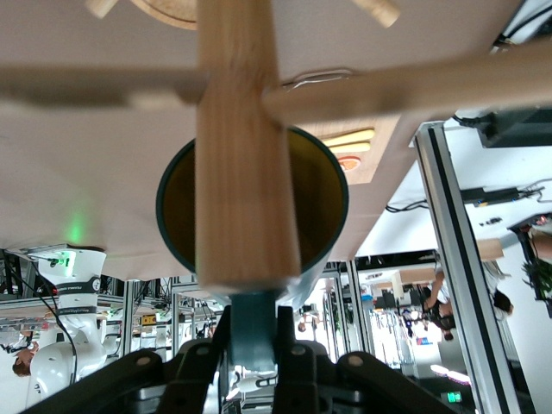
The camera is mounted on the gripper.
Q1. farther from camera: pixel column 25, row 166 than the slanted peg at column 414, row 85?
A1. Yes

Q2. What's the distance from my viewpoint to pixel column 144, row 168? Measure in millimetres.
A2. About 619 mm.

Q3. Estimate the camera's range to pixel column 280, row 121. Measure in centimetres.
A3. I'd estimate 8.1 cm.

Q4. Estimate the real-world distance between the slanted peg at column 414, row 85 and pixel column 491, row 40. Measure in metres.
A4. ~0.447 m

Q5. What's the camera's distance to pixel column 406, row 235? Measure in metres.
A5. I'd say 1.332 m.

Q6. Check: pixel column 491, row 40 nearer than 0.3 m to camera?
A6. No

